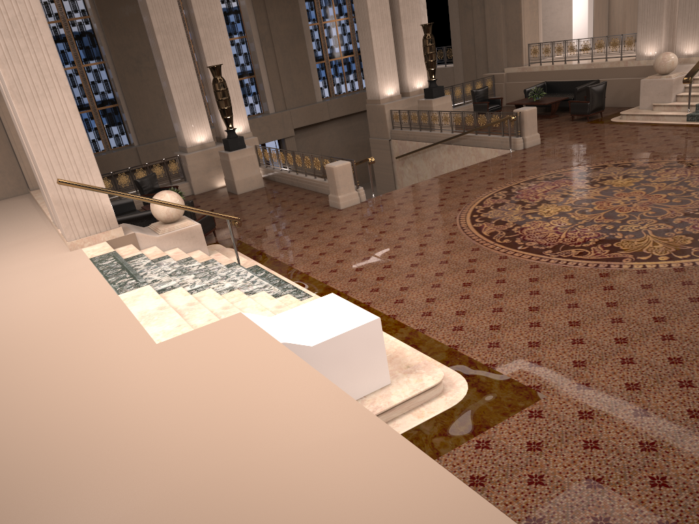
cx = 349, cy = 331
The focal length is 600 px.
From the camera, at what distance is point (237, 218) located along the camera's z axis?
8558 mm

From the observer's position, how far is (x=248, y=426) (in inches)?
145

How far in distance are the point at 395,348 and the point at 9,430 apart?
3.37 meters

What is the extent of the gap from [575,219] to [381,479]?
23.0 feet

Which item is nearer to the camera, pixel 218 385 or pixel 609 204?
pixel 218 385

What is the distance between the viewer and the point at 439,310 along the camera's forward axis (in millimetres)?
6860

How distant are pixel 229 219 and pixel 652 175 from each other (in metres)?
7.04

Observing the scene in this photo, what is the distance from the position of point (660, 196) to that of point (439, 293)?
434cm

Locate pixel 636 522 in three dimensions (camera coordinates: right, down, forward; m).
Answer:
(1.79, 1.20, 3.74)

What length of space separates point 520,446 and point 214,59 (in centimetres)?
1321

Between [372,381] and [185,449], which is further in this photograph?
[372,381]

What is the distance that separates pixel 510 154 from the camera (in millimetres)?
13132

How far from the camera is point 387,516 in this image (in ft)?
9.22

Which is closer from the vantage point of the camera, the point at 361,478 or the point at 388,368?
the point at 361,478

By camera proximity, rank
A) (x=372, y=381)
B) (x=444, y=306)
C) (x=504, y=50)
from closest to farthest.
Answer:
(x=372, y=381) < (x=444, y=306) < (x=504, y=50)

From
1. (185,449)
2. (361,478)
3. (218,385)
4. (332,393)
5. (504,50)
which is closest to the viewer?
(361,478)

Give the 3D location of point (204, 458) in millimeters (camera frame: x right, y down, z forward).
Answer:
(-833, 735, 3455)

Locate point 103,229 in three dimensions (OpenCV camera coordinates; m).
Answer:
(-3.40, -1.40, 8.32)

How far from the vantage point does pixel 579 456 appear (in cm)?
435

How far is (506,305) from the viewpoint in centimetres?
670

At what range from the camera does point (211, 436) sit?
144 inches

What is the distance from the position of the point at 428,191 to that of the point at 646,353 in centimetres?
690

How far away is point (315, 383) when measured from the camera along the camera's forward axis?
4.00m
